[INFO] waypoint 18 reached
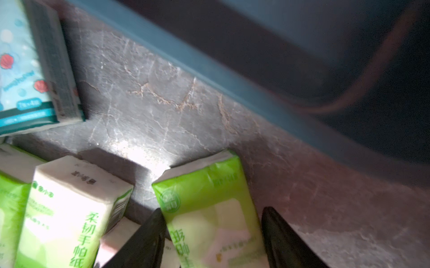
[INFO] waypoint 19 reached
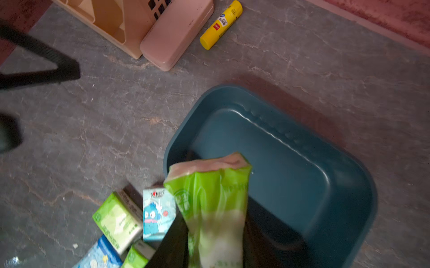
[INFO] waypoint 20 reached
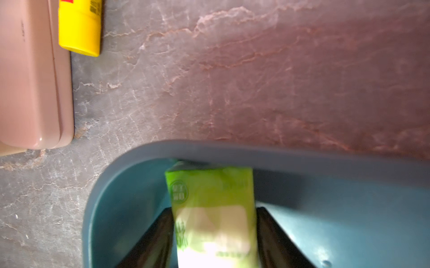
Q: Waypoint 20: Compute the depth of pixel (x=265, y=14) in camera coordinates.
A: It's roughly 97 mm from the lens.
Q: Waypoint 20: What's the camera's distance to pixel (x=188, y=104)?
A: Somewhere near 118 mm.
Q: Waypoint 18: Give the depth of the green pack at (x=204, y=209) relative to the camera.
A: It's about 83 mm away.
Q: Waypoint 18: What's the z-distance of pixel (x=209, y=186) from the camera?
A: Somewhere near 83 mm.
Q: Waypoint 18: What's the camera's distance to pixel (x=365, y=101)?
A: It's roughly 85 mm from the lens.
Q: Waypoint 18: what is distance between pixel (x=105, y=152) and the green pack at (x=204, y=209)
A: Roughly 89 mm.
